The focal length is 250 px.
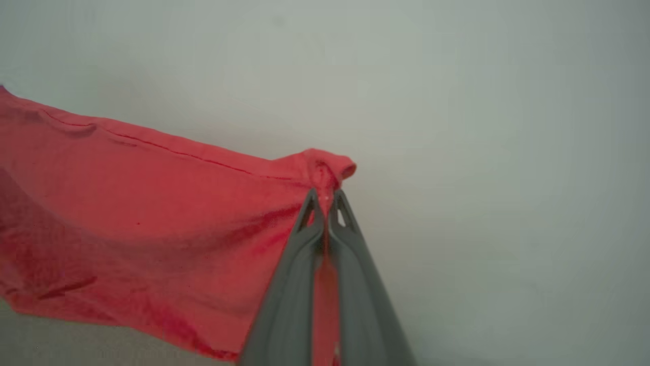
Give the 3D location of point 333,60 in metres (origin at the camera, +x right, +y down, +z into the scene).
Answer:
(0.009, -0.100, 0.205)

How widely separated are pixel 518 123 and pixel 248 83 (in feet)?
0.767

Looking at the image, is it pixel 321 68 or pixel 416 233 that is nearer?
pixel 321 68

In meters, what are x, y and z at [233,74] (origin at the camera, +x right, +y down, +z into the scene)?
(-0.088, -0.105, 0.244)

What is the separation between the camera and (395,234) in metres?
0.272

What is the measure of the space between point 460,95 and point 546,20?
0.064 metres

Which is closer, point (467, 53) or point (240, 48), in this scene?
point (467, 53)

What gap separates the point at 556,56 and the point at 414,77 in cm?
9.0

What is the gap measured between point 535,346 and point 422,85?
13.26 inches

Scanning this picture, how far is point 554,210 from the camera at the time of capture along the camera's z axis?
0.653ft

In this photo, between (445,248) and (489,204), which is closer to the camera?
(489,204)

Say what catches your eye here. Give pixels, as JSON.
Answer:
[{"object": "red hem", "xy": [328, 170]}]

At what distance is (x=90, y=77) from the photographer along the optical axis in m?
0.324

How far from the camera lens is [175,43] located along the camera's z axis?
0.250 metres

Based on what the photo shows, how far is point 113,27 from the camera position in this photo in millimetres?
269

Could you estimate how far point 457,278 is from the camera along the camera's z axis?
0.271 meters

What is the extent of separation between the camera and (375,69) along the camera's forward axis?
7.73 inches

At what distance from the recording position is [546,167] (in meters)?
0.186
